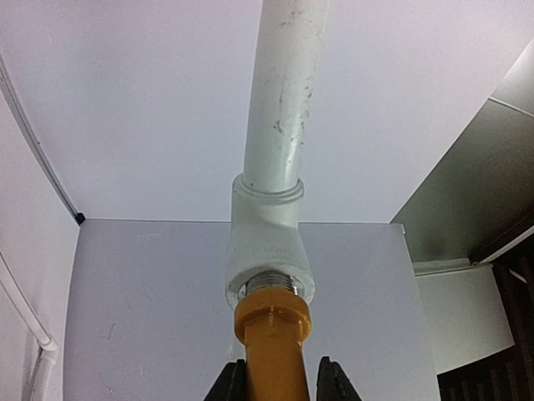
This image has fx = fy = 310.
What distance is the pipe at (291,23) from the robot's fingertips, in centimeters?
Something like 12.1 cm.
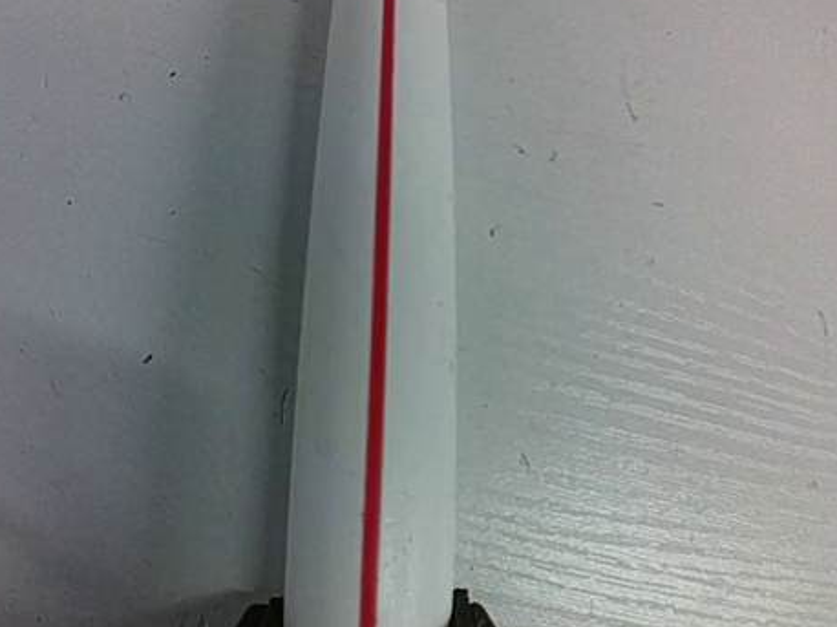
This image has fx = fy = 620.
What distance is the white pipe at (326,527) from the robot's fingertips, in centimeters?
Something like 1.8 cm.
